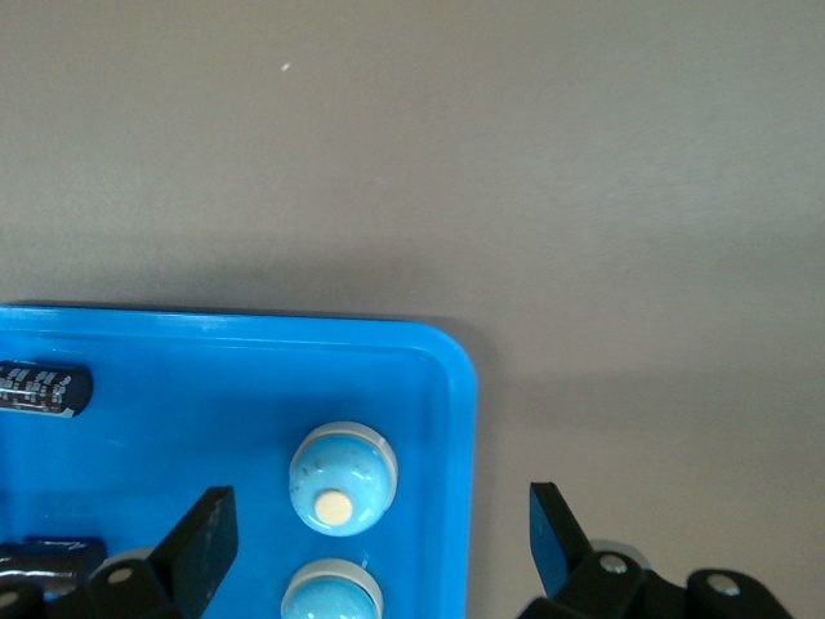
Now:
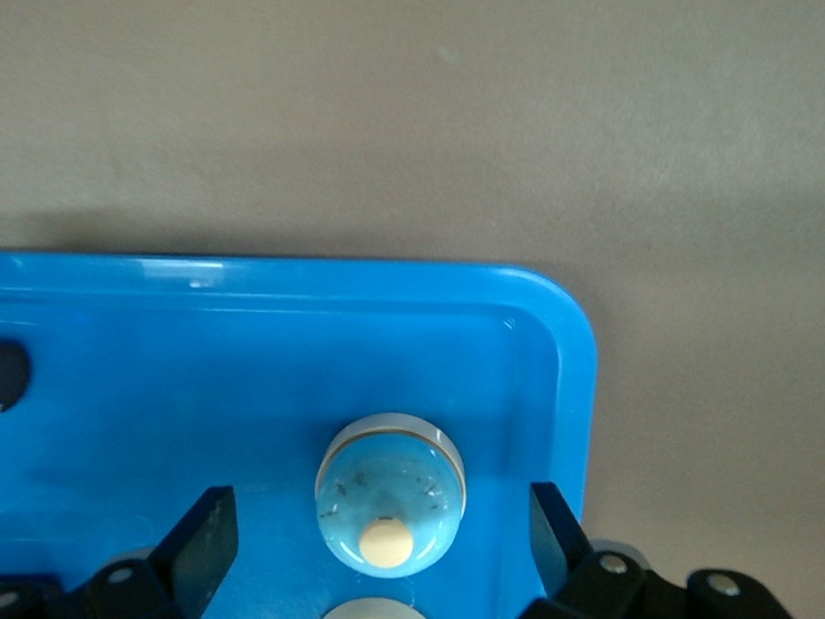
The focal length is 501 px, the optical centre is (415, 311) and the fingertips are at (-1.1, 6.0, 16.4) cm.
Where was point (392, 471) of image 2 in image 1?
[339, 460]
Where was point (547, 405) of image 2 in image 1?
[443, 415]
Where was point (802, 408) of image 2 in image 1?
[634, 421]
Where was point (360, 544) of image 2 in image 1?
[316, 508]
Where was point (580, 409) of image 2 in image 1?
[464, 419]
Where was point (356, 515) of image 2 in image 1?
[314, 488]
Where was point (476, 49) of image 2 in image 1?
[402, 177]
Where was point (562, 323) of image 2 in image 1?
[451, 362]
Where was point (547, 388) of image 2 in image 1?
[443, 405]
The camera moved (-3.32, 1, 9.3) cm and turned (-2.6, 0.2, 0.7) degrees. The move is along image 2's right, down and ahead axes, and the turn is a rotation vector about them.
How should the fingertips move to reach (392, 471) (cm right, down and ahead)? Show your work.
In image 1: (339, 460)
Lens distortion: small
Corrected for the turn = (339, 460) rotated by (2.6, -0.2, -0.7) degrees = (340, 437)
Disparity in x = 340 − 392 = -52 px
Pixels from centre = 340 − 415 = -75 px
Depth = (focal length × move right − pixels from centre × move ahead) / disparity = (501 × (-3.32) − (-75) × 9.3) / (-52) = (-1663.32 − (-697.5)) / (-52) = -965.82 / (-52) = 18.6 cm
Right of the camera = (x − centre x) × depth / focal length = (392 − 415) × 18.6 / 501 = -0.9 cm
Down from the camera = (y − centre y) × depth / focal length = (471 − 311) × 18.6 / 501 = 5.9 cm
From the fingertips = (right, down, depth) − fingertips = (-0.9, 5.9, 18.6) − (-1.1, 6.0, 16.4) = (0.2, -0.1, 2.2) cm
Between the fingers? no
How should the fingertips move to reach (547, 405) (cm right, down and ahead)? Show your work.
In image 1: (443, 415)
Lens distortion: small
Corrected for the turn = (443, 415) rotated by (2.6, -0.2, -0.7) degrees = (442, 391)
Disparity in x = 442 − 547 = -105 px
Pixels from centre = 442 − 415 = 27 px
Depth = (focal length × move right − pixels from centre × move ahead) / disparity = (501 × (-3.32) − 27 × 9.3) / (-105) = (-1663.32 − 251.1) / (-105) = -1914.42 / (-105) = 18.2 cm
Right of the camera = (x − centre x) × depth / focal length = (547 − 415) × 18.2 / 501 = 4.8 cm
Down from the camera = (y − centre y) × depth / focal length = (405 − 311) × 18.2 / 501 = 3.4 cm
From the fingertips = (right, down, depth) − fingertips = (4.8, 3.4, 18.2) − (-1.1, 6.0, 16.4) = (5.9, -2.6, 1.8) cm
Between the fingers? no
